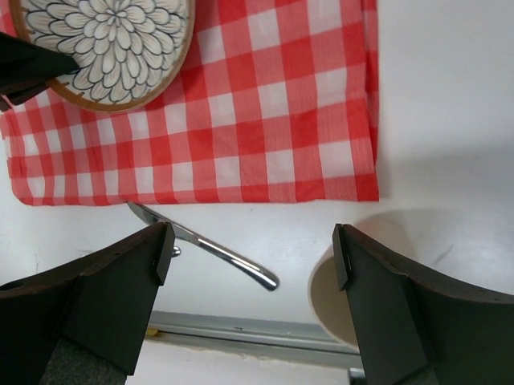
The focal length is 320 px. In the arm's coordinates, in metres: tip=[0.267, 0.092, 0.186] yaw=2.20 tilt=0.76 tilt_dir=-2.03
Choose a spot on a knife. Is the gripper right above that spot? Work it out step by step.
Knife: at (259, 273)
Going straight down, the gripper lands at: (328, 178)
Error right in the image ≈ -0.078 m
Error up in the image ≈ -0.117 m
Image right, in the arm's axes = (cos(yaw), sin(yaw)) = (cos(2.20), sin(2.20)) = (-0.589, 0.808)
Image up, in the arm's axes = (-sin(yaw), cos(yaw)) = (-0.808, -0.589)
Move = error right × image right + error up × image up = -0.078 × (-0.589, 0.808) + (-0.117) × (-0.808, -0.589) = (0.140, 0.006) m
Goal = tip + move = (0.267, 0.092) + (0.140, 0.006) = (0.407, 0.098) m
Length of the move = √(0.140² + 0.006²) = 0.140 m
Lined up (within 0.02 m)? 0.140 ≥ 0.02, so no
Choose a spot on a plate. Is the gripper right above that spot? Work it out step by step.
Plate: at (127, 44)
Going straight down, the gripper lands at: (328, 178)
Error right in the image ≈ -0.224 m
Error up in the image ≈ 0.134 m
Image right, in the arm's axes = (cos(yaw), sin(yaw)) = (cos(2.20), sin(2.20)) = (-0.589, 0.808)
Image up, in the arm's axes = (-sin(yaw), cos(yaw)) = (-0.808, -0.589)
Move = error right × image right + error up × image up = -0.224 × (-0.589, 0.808) + 0.134 × (-0.808, -0.589) = (0.024, -0.260) m
Goal = tip + move = (0.267, 0.092) + (0.024, -0.260) = (0.291, -0.168) m
Length of the move = √(0.024² + (-0.260)²) = 0.261 m
Lined up (within 0.02 m)? 0.261 ≥ 0.02, so no
